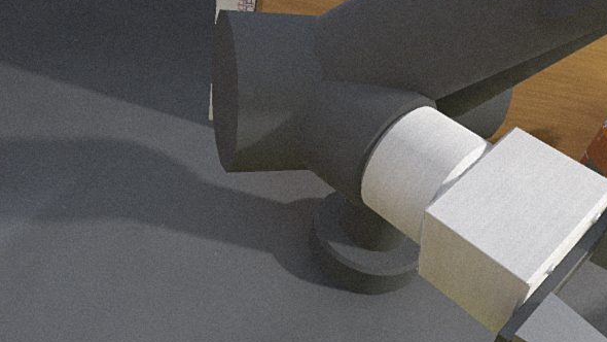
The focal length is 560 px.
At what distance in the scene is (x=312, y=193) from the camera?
59.8cm

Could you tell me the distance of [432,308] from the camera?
508 mm

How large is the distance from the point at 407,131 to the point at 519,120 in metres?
0.41

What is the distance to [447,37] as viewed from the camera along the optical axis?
0.25 meters

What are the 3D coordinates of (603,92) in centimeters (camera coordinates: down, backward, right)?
(-8.5, -58.3, 32.1)

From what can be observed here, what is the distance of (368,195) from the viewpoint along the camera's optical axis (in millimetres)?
270

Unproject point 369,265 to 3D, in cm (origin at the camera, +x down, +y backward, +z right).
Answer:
(8.4, -48.9, 5.9)

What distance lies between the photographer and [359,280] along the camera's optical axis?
0.49 metres

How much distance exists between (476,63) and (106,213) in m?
0.39

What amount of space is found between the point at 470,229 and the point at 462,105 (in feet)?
0.54

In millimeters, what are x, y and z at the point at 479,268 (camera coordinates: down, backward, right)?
(40, -224, 73)

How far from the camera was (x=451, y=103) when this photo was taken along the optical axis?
36.9 cm

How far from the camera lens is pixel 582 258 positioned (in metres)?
0.23

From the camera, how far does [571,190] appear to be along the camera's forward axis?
0.23 m

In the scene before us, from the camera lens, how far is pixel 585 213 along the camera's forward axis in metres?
0.22

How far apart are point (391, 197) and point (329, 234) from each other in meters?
0.26
